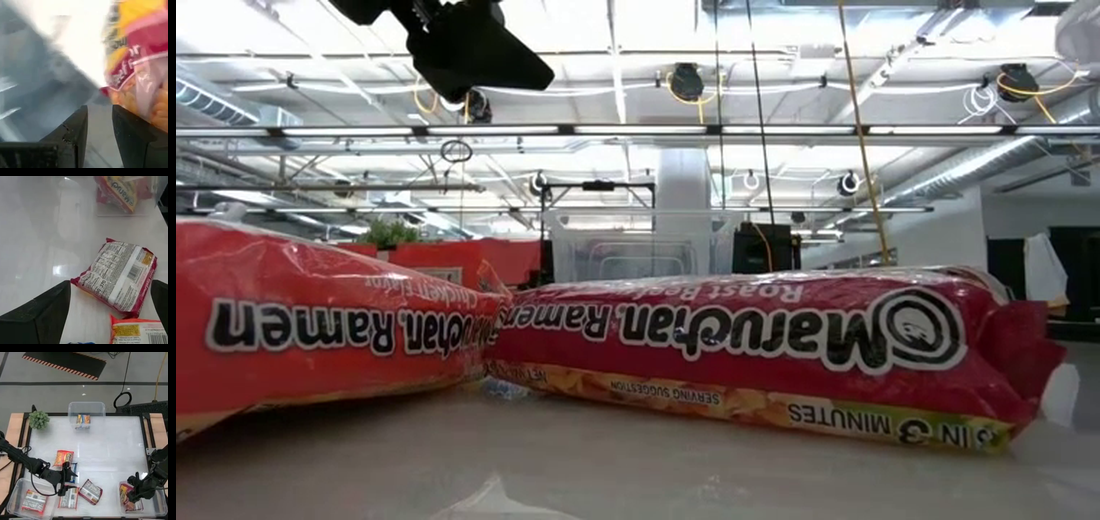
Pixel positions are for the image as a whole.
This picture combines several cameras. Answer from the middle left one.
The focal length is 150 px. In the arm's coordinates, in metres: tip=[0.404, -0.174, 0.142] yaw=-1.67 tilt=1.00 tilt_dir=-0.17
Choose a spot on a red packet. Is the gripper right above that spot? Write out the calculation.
Red packet: at (118, 277)
Going straight down, the gripper lands at: (95, 332)
Offset right in the picture ~ 0.031 m
Offset up in the picture ~ 0.072 m
Picture right, in the arm's axes = (cos(yaw), sin(yaw)) = (cos(-1.67), sin(-1.67)) = (-0.099, -0.995)
Picture up, in the arm's axes = (-sin(yaw), cos(yaw)) = (0.995, -0.099)
Move = offset right * picture right + offset up * picture up = 0.031 * (-0.099, -0.995) + 0.072 * (0.995, -0.099) = (0.069, -0.038) m
Goal = tip + move = (0.404, -0.174) + (0.069, -0.038) = (0.473, -0.212) m
Distance to move = sqrt(0.069**2 + (-0.038)**2) = 0.079 m
Lined up (within 0.02 m)? 0.079 >= 0.02, so no
